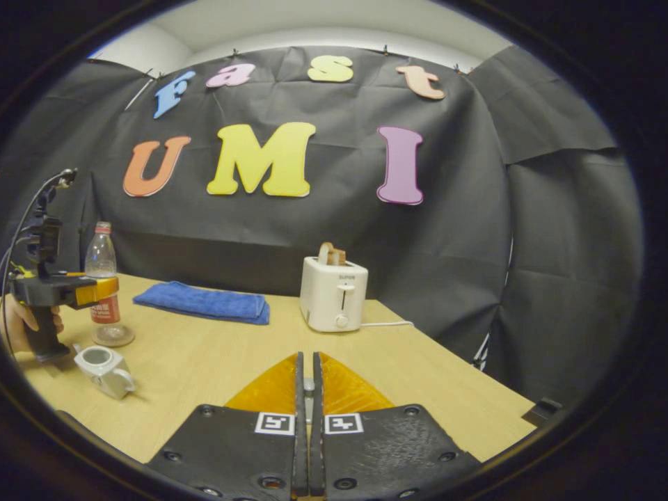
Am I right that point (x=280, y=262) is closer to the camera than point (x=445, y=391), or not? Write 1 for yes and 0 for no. 0
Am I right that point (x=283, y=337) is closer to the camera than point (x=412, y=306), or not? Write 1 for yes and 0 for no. 1
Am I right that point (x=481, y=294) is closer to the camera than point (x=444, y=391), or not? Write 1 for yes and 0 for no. 0
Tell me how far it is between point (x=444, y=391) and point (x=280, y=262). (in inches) approximately 22.2 in
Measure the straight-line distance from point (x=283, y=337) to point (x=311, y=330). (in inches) approximately 2.9 in
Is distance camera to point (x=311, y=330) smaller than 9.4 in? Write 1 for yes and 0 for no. 0
